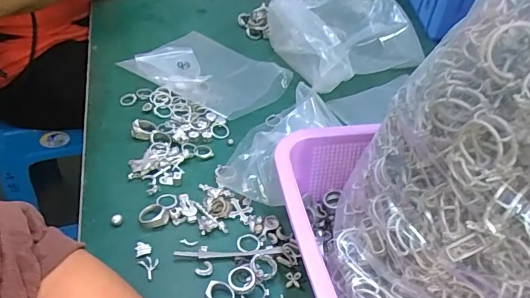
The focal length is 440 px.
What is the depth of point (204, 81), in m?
0.575
